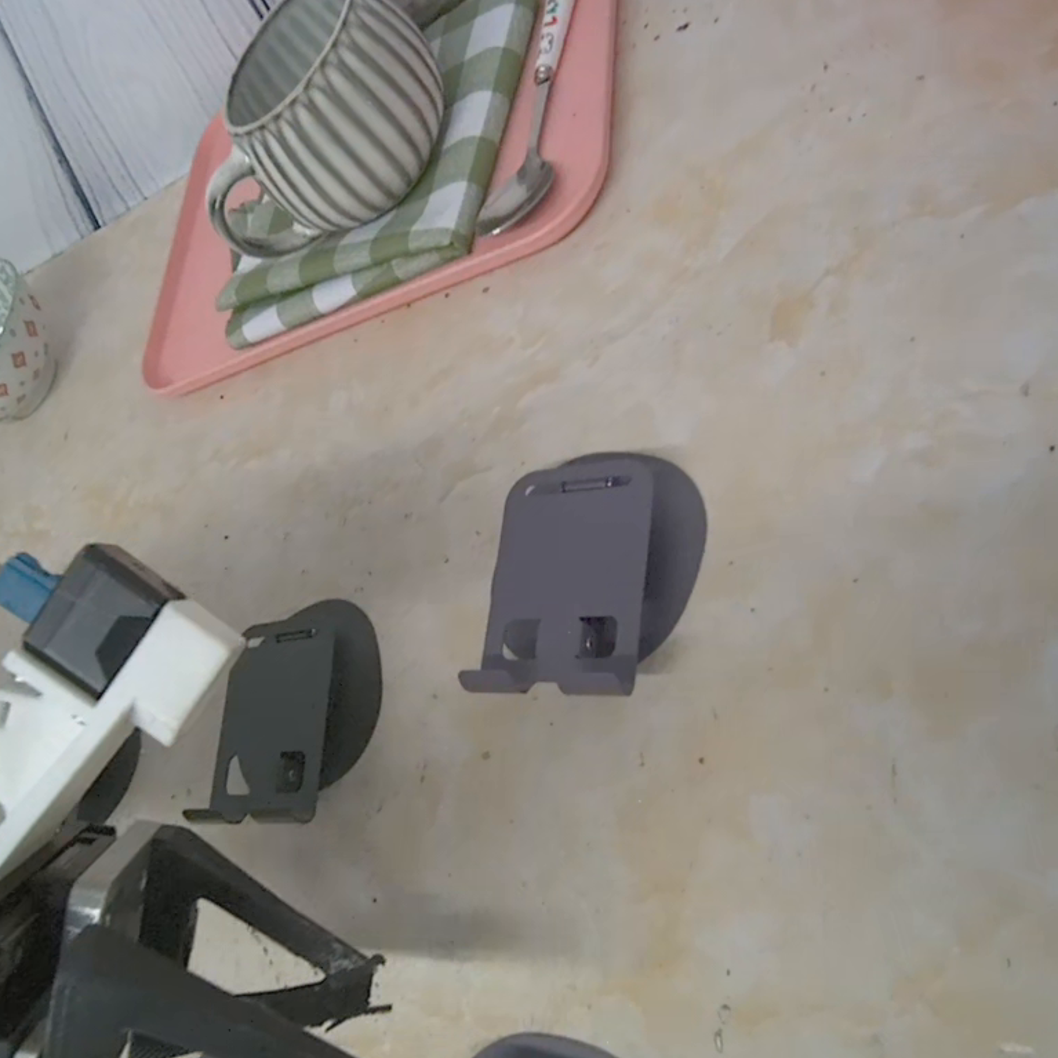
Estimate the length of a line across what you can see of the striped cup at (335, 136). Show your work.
Actual size ≈ 10.4 cm
Edges: (235, 69), (412, 187)
Size in the image = √((412 − 235)² + (187 − 69)²) = 213 px
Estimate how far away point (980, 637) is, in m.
0.256
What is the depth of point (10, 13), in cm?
58.4
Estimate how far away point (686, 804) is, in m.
0.287
